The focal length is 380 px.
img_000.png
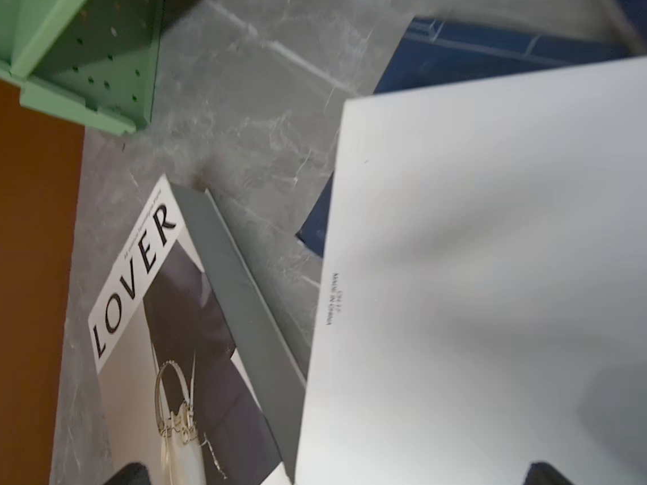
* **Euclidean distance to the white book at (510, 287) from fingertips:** 79 millimetres
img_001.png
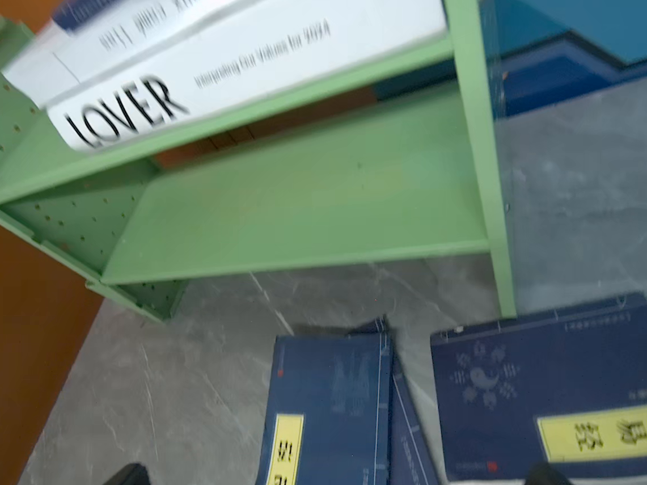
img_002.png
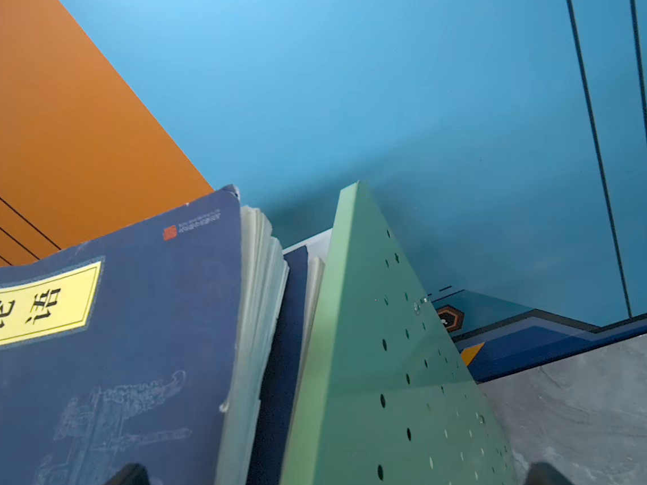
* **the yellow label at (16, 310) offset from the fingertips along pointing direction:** 100 millimetres
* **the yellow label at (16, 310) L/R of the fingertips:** Left
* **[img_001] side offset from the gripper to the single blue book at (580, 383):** Right: 201 millimetres
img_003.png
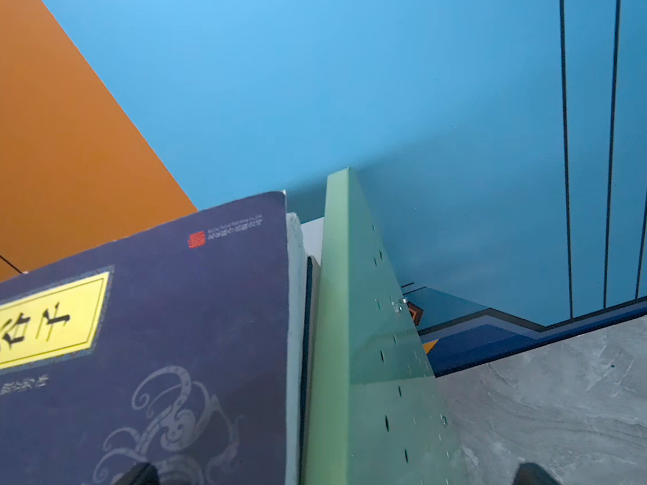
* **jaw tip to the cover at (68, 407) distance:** 96 millimetres
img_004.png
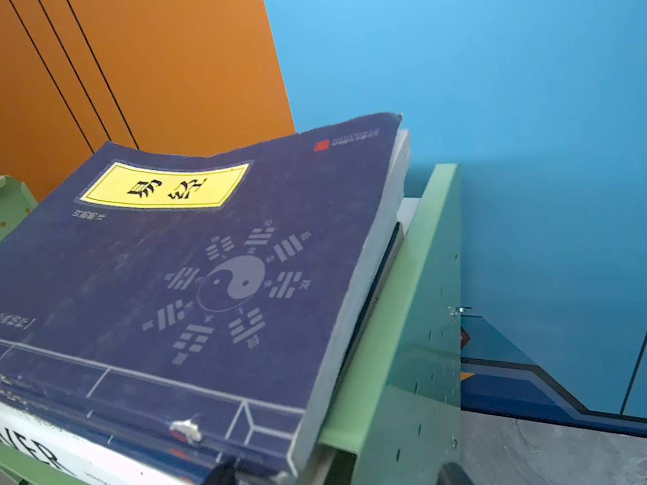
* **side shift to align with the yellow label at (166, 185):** Left: 83 millimetres
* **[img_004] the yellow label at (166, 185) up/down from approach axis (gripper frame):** Up: 34 millimetres
